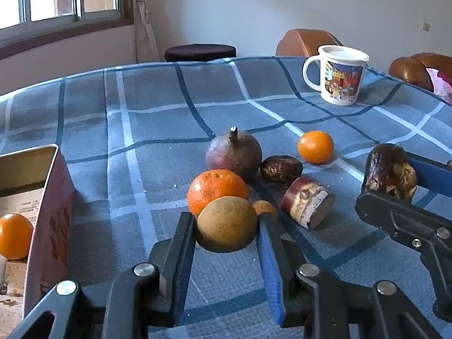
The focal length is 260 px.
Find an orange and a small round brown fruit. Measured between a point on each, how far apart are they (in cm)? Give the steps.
Orange: at (212, 184), depth ≈ 18.8 cm
Small round brown fruit: at (226, 224), depth ≈ 10.7 cm
Gap across the image ≈ 1.1 cm
Depth gap = 18.8 − 10.7 = 8.1 cm
Straight-line distance = √(gap across the image² + depth gap²) = √(1.1² + 8.1²) = 8.2 cm
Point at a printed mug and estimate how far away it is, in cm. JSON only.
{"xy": [342, 65], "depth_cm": 40.2}
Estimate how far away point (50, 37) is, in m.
1.182
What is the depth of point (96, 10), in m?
1.683
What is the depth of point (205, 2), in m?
2.270
